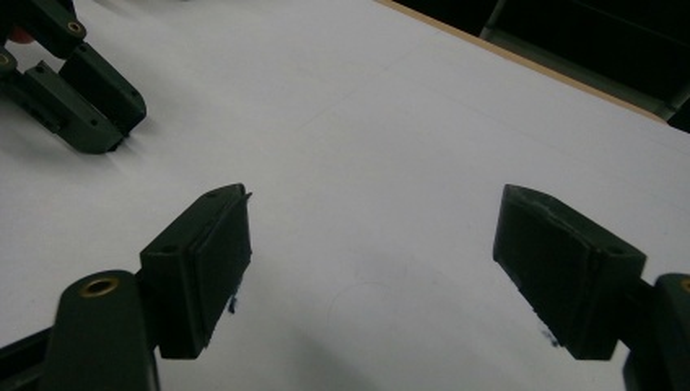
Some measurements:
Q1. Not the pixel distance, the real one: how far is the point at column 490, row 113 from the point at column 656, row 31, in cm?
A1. Best guess: 138.6 cm.

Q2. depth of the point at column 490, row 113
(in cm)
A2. Looks like 31.1 cm.

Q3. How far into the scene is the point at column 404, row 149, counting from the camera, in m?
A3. The point at column 404, row 149 sits about 0.244 m away.

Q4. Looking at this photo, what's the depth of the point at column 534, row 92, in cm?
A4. About 36.2 cm from the camera.

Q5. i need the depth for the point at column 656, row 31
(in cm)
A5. That's 120.6 cm.

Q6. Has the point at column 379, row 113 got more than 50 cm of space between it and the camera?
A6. No.

